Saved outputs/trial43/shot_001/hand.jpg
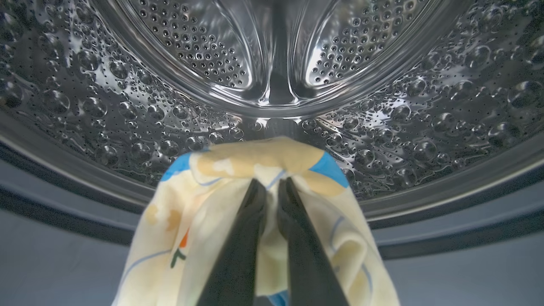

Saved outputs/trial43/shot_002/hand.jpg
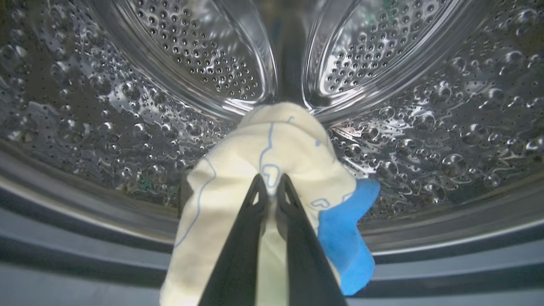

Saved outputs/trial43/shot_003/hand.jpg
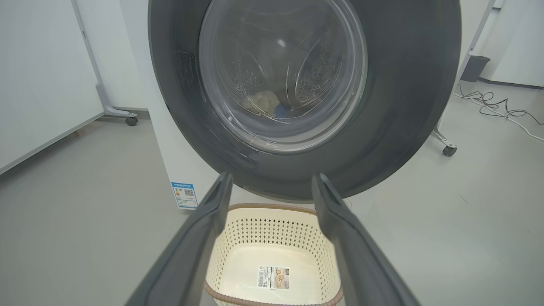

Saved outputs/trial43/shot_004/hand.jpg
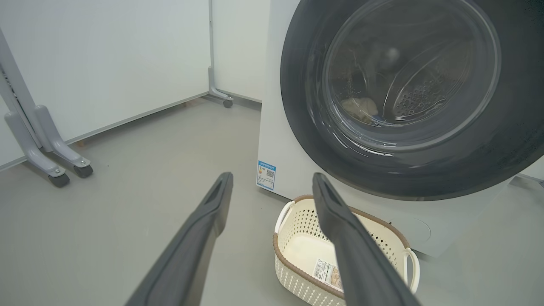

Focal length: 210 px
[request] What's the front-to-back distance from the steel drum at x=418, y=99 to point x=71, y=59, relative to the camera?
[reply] 11.7 in
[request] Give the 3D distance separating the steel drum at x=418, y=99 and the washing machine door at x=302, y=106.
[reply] 10.1 in
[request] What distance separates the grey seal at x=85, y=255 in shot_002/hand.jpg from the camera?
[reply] 5.0 in
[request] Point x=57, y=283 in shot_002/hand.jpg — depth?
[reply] 4.3 in
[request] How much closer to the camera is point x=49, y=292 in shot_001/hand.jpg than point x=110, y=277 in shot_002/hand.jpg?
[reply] 1.0 in
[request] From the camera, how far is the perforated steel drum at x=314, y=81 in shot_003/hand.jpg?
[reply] 18.0 in
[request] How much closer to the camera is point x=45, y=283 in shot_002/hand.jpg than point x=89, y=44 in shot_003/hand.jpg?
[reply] 38.2 in
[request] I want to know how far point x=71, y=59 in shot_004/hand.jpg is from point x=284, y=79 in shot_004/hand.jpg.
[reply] 33.4 in
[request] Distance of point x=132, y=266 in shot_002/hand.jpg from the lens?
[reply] 5.6 in
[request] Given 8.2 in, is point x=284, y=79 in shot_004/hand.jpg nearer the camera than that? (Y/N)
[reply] N
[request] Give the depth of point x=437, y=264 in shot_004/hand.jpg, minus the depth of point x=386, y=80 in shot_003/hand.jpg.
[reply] 12.3 in
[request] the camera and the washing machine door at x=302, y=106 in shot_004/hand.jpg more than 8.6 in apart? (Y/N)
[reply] Y
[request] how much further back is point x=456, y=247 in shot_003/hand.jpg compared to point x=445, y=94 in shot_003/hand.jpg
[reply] 14.4 in
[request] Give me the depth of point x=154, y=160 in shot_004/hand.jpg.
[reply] 35.6 in
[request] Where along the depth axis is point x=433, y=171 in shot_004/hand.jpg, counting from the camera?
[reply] 16.8 in
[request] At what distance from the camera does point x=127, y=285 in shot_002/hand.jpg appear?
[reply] 5.3 in
